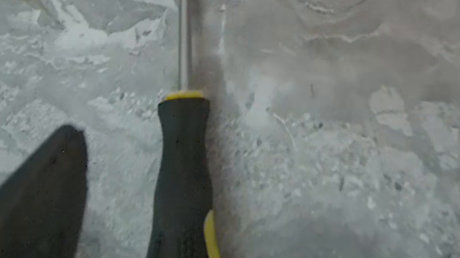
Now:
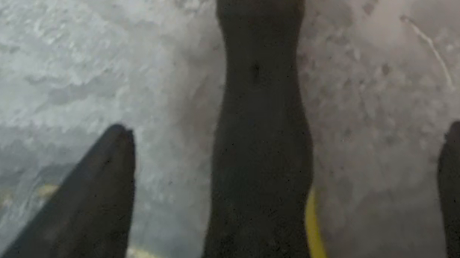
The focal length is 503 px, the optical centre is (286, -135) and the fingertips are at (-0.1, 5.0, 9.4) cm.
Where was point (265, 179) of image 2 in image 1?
[180, 198]
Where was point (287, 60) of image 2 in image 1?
[197, 136]
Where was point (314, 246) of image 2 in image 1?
[210, 246]
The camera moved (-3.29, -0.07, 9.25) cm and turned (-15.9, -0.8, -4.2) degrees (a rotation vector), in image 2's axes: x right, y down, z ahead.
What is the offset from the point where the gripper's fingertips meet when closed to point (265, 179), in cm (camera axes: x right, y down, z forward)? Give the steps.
In image 1: (180, 198)
Lens distortion: small, but non-square pixels can throw off triangulation
Estimated depth ~ 8.7 cm
Right of the camera ~ -0.4 cm
Down from the camera ~ 5.1 cm
From the fingertips = (right, down, depth) - fingertips = (-0.4, 5.1, 8.7) - (-0.1, 5.0, 9.4) = (-0.3, 0.1, -0.7) cm
Is that point where the fingertips would close? yes
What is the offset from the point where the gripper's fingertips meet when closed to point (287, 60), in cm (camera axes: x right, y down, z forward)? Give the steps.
In image 1: (197, 136)
Lens distortion: small, but non-square pixels can throw off triangulation
Estimated depth ~ 9.6 cm
Right of the camera ~ 0.0 cm
Down from the camera ~ 3.5 cm
From the fingertips = (right, down, depth) - fingertips = (0.0, 3.5, 9.6) - (-0.1, 5.0, 9.4) = (0.1, -1.5, 0.2) cm
Is that point where the fingertips would close? maybe
